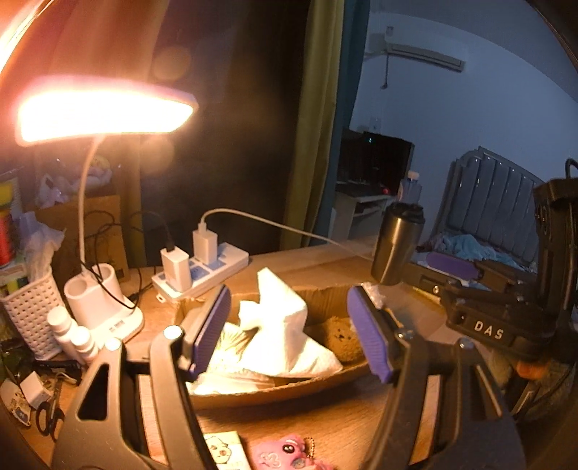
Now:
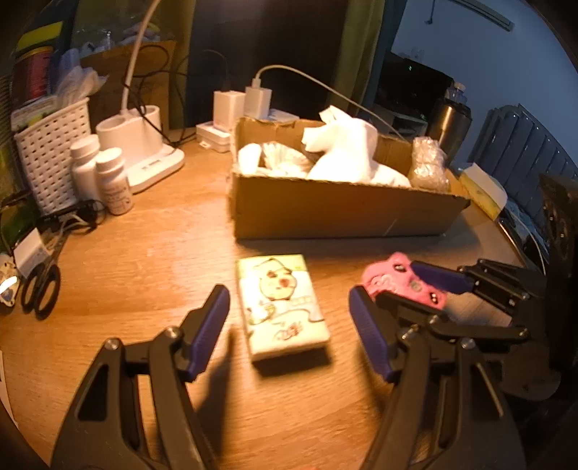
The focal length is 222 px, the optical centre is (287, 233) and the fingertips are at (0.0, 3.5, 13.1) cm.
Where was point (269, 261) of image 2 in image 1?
[212, 438]
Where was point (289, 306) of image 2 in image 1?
[227, 467]
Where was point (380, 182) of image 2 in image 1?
[299, 372]
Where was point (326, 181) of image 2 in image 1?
[243, 392]
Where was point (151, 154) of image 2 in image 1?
[114, 312]
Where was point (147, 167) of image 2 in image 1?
[113, 329]
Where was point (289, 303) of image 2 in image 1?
[226, 466]
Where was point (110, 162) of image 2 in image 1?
[82, 345]
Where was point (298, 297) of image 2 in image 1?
[232, 462]
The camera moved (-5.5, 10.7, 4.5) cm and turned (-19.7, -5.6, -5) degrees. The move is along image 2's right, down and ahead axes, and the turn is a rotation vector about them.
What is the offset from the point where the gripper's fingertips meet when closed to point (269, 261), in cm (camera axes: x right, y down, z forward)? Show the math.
In image 1: (212, 438)
Lens distortion: too large to triangulate
Depth by eye ≈ 14.1 cm
Right of the camera = (x - centre x) · depth / focal length = (269 - 287) · 14.1 / 222 = -1.1 cm
Down from the camera = (y - centre y) · depth / focal length = (261 - 233) · 14.1 / 222 = 1.8 cm
From the fingertips = (right, down, depth) - fingertips = (-1.1, 1.8, 14.1) - (0.0, 3.5, 13.1) = (-1.1, -1.7, 1.0) cm
Between the fingers? maybe
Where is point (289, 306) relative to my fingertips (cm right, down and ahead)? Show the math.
In image 1: (227, 467)
Lens distortion: too large to triangulate
Depth by eye ≈ 12.0 cm
Right of the camera ≈ 0.2 cm
Down from the camera ≈ 4.1 cm
From the fingertips = (right, down, depth) - fingertips = (0.2, 4.1, 12.0) - (0.0, 3.5, 13.1) = (0.2, 0.6, -1.1) cm
Between the fingers? yes
